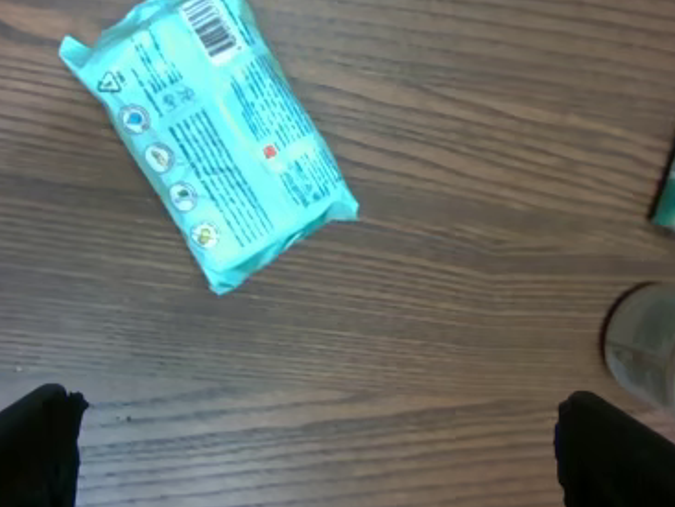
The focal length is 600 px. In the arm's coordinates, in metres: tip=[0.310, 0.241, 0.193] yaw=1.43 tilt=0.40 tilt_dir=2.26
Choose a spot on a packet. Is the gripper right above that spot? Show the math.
Packet: pixel (179, 72)
Going straight down, the gripper lands at: (226, 226)
Gap right in the image: about -0.018 m
Gap up in the image: about 0.066 m
Image right, in the arm's axes = (cos(yaw), sin(yaw)) = (cos(1.43), sin(1.43)) = (0.140, 0.990)
Image up, in the arm's axes = (-sin(yaw), cos(yaw)) = (-0.990, 0.140)
Move = gap right * image right + gap up * image up = -0.018 * (0.140, 0.990) + 0.066 * (-0.990, 0.140) = (-0.068, -0.009) m
Target = tip + move = (0.310, 0.241) + (-0.068, -0.009) = (0.242, 0.232) m
Distance to move = sqrt((-0.068)^2 + (-0.009)^2) = 0.069 m
Lined up (within 0.02 m)? 0.069 >= 0.02, so no
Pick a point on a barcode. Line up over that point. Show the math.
Barcode: pixel (203, 11)
Going straight down, the gripper lands at: (226, 226)
Gap right in the image: about -0.008 m
Gap up in the image: about 0.091 m
Image right, in the arm's axes = (cos(yaw), sin(yaw)) = (cos(1.43), sin(1.43)) = (0.140, 0.990)
Image up, in the arm's axes = (-sin(yaw), cos(yaw)) = (-0.990, 0.140)
Move = gap right * image right + gap up * image up = -0.008 * (0.140, 0.990) + 0.091 * (-0.990, 0.140) = (-0.091, 0.005) m
Target = tip + move = (0.310, 0.241) + (-0.091, 0.005) = (0.219, 0.246) m
Distance to move = sqrt((-0.091)^2 + 0.005^2) = 0.091 m
Lined up already (within 0.02 m)? 0.091 >= 0.02, so no
